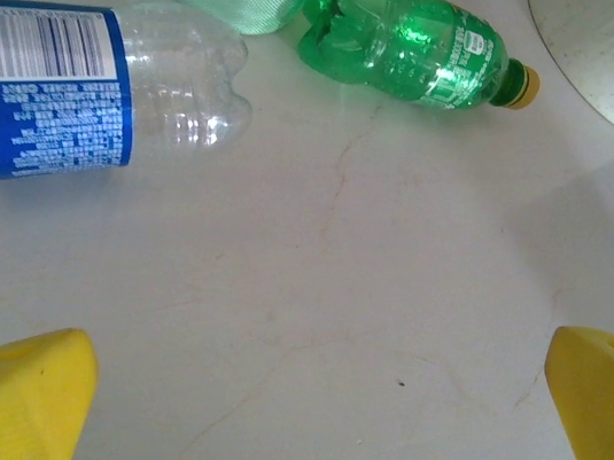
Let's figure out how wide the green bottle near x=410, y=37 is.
Approximately 2.2 inches
